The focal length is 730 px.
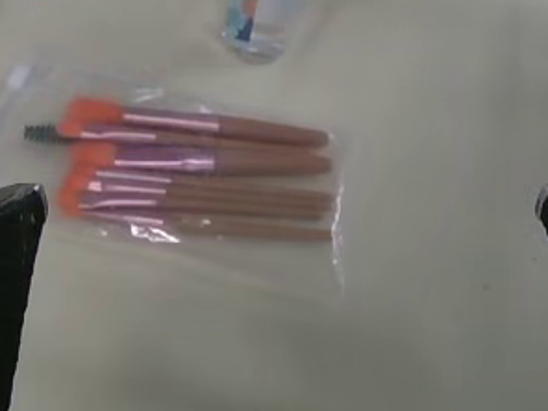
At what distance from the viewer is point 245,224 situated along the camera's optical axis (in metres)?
0.281

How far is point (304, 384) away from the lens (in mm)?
245

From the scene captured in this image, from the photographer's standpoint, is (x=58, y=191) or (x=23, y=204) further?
(x=58, y=191)

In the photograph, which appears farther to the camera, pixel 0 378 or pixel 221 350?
pixel 221 350

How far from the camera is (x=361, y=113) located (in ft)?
1.109

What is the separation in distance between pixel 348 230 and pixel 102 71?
0.137 meters

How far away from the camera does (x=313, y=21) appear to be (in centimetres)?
37.9

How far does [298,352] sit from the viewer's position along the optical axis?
0.253 meters

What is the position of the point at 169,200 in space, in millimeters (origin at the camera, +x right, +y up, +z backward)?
(-41, 2, -282)

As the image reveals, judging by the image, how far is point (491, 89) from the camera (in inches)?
14.32

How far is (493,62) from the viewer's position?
0.379 metres

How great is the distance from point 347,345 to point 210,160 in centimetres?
9.2

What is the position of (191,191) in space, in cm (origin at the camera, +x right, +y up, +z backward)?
(-3.3, 0.6, -28.6)

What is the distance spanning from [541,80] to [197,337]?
0.760 ft

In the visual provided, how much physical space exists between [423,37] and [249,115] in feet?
0.384

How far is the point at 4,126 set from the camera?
299 mm

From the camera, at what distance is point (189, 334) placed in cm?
25.1

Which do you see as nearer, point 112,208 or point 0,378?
point 0,378

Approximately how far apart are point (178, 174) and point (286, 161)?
0.045 meters

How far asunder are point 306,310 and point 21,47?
18.6cm

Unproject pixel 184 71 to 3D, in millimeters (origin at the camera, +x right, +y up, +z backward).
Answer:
(-43, 64, -340)
